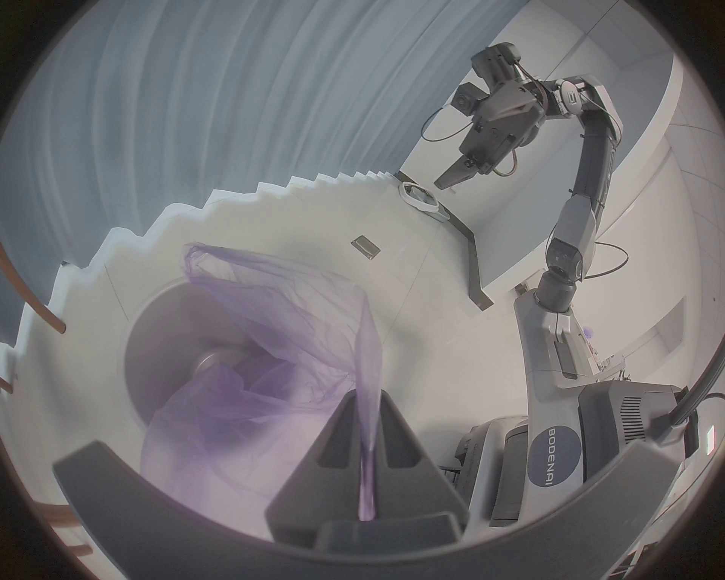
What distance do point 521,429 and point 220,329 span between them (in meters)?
0.490

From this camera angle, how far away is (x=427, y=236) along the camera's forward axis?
1.250m

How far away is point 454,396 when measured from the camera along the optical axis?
1.995 feet

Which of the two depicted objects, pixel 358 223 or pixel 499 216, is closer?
pixel 358 223

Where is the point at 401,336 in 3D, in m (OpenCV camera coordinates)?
(0.137, 0.160, 0.667)

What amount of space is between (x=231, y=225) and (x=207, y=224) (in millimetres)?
82

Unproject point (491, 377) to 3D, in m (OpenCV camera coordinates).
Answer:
(0.598, 0.404, 0.756)

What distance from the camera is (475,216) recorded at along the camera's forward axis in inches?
65.60

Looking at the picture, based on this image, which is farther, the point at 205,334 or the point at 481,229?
the point at 481,229

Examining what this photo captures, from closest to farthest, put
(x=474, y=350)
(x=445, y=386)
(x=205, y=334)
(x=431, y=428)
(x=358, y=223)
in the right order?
(x=205, y=334) < (x=431, y=428) < (x=445, y=386) < (x=474, y=350) < (x=358, y=223)

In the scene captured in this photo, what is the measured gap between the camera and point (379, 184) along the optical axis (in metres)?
1.409

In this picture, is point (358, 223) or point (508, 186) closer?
point (358, 223)

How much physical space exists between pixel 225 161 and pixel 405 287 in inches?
32.57

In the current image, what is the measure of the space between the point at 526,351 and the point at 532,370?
0.042m

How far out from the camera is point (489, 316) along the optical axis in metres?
1.059

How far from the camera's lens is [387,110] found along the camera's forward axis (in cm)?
85.2

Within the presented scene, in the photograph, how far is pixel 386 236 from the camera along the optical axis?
0.995 meters

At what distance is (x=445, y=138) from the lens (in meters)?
1.355

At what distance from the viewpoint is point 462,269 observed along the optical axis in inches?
48.50

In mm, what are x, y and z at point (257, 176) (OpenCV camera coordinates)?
(-395, -428, 620)

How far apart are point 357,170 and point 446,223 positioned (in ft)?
3.042

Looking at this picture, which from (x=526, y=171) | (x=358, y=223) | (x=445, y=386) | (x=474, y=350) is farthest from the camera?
(x=526, y=171)

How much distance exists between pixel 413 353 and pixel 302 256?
512 millimetres
